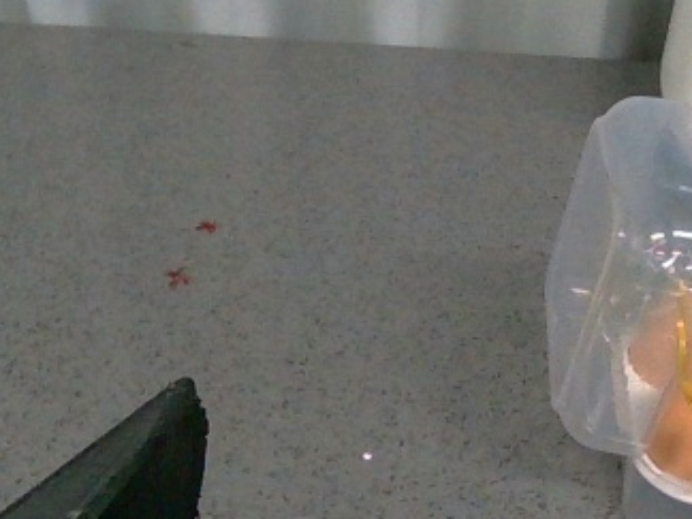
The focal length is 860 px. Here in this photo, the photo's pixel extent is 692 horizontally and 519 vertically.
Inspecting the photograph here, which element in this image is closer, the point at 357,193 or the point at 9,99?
the point at 357,193

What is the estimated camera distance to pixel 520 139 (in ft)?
1.84

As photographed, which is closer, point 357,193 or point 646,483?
point 646,483

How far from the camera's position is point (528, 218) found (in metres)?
0.47

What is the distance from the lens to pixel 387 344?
38.4 centimetres

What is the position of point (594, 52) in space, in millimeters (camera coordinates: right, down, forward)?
(203, -170, 671)

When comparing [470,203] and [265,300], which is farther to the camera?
[470,203]

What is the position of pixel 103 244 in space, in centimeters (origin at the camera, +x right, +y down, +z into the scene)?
(-12.4, -0.8, 46.6)

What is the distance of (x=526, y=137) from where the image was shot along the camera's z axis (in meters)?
0.57

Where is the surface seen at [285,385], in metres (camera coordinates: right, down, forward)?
(-0.024, 0.052, 0.366)

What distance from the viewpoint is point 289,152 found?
55.3 centimetres

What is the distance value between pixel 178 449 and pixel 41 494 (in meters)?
0.02

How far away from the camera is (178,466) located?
96mm

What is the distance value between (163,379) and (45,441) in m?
0.05

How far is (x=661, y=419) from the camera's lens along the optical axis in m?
0.26

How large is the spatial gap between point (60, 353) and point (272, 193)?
6.32 inches

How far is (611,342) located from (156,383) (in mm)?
205

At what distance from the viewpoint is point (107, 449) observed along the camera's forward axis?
0.292ft

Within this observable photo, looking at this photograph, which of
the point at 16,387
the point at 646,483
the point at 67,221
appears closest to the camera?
the point at 646,483

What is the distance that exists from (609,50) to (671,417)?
1.541ft

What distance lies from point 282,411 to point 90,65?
43.9 cm

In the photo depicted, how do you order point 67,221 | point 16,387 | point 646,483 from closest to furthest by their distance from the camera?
1. point 646,483
2. point 16,387
3. point 67,221

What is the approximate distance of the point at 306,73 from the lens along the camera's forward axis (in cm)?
67.7
